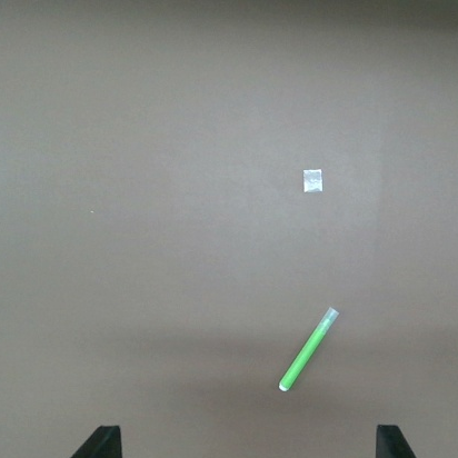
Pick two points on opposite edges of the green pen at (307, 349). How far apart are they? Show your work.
Real size ~ 13.2 cm
Edges: (281, 390), (334, 309)
Size in pixels = sqrt((334 - 281)**2 + (390 - 309)**2) = 97 px
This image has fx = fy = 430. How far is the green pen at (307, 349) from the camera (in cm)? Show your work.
Distance from the camera = focal length * real size / size in pixels = 430 * 13.2 / 97 = 58.5 cm
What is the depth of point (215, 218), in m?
0.585
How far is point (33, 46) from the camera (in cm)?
57.1
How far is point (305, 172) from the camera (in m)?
0.579
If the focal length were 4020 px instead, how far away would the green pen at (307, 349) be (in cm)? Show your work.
Distance from the camera = focal length * real size / size in pixels = 4020 * 13.2 / 97 = 547.1 cm
